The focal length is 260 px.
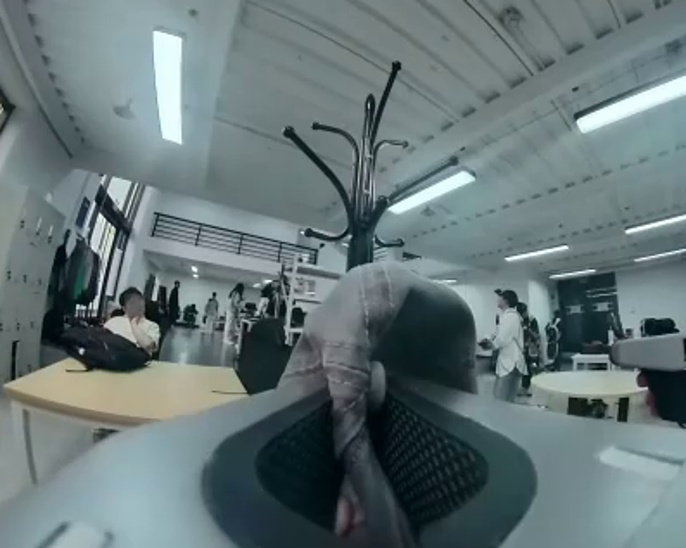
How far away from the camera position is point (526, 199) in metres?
2.970

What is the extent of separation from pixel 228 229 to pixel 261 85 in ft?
11.592

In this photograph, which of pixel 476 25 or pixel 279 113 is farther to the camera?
pixel 279 113

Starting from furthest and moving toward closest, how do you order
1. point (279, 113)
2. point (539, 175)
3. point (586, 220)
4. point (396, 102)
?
point (586, 220) → point (539, 175) → point (279, 113) → point (396, 102)

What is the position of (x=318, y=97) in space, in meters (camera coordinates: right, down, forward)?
(-0.214, -1.426, 1.836)

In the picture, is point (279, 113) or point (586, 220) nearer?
point (279, 113)

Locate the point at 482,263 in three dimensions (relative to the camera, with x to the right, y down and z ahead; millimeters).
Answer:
(2623, -169, 4475)

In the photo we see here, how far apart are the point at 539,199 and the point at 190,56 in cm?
415.5

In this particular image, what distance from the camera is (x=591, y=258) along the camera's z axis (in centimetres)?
382.5

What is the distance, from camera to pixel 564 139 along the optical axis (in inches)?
70.59

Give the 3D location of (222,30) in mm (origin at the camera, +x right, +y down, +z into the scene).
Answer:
(-733, -1391, 1071)

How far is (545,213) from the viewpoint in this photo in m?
3.260

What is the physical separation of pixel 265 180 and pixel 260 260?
1961mm

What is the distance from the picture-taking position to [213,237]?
4762 millimetres

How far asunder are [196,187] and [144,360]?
2.788 metres

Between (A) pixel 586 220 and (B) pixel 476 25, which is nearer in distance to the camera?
(B) pixel 476 25

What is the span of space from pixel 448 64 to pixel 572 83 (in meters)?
0.884

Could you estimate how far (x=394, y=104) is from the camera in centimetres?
183.2

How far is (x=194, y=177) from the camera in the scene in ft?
10.050

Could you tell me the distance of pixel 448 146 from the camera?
201.7 cm

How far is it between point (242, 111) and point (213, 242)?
331.3 centimetres

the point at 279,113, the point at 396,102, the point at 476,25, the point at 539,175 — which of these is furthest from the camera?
the point at 539,175

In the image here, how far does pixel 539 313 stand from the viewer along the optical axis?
13.829ft
